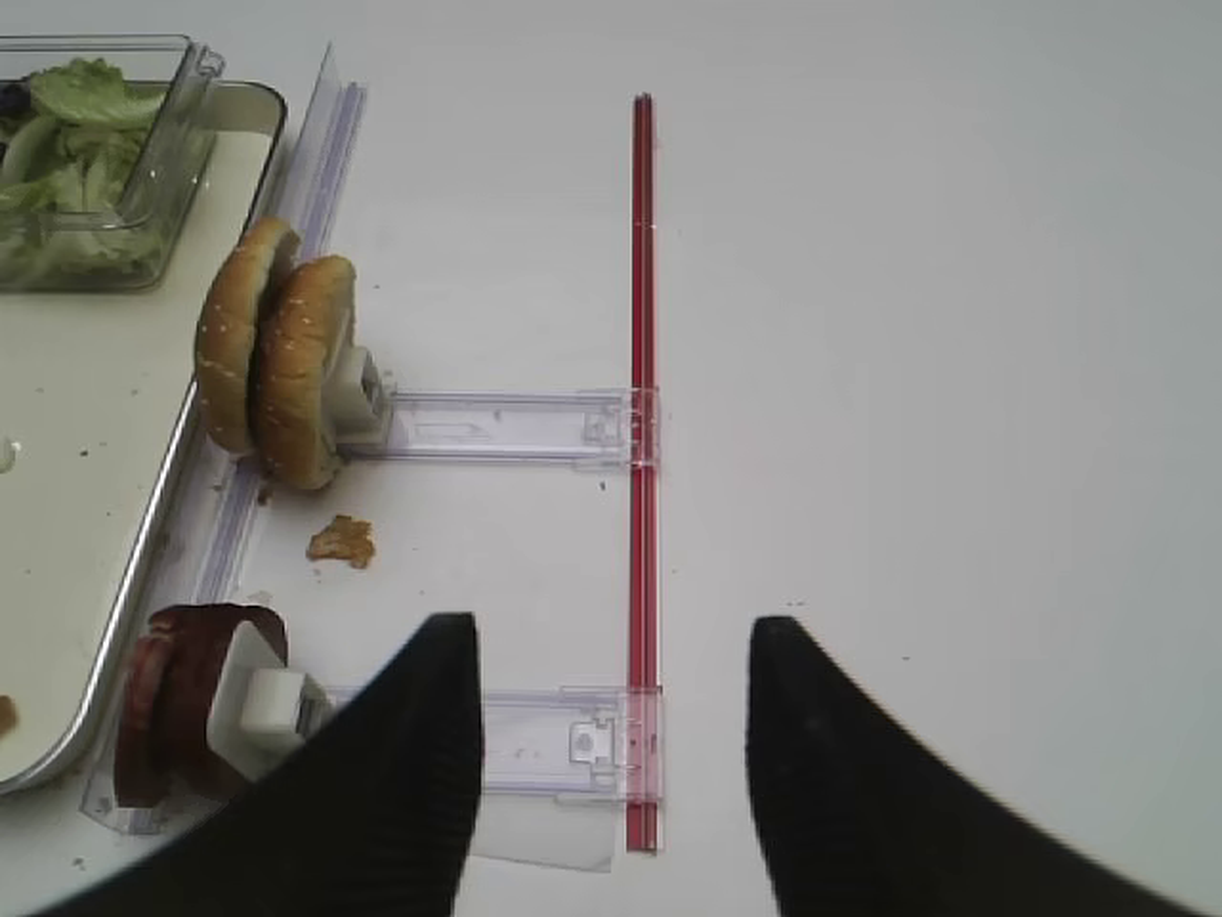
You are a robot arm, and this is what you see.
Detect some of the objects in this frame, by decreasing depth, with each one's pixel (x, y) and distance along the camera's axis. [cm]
- green lettuce: [81, 92], 47.6 cm
- green lettuce: [73, 142], 46.8 cm
- clear plastic container: [107, 148], 46.5 cm
- green lettuce: [25, 148], 46.1 cm
- green lettuce: [37, 193], 44.6 cm
- metal tray: [98, 390], 40.7 cm
- clear plastic rail: [600, 428], 40.1 cm
- brown food crumb: [344, 537], 36.9 cm
- brown food crumb: [8, 711], 32.7 cm
- clear plastic rail: [566, 746], 32.5 cm
- red strip: [642, 822], 31.1 cm

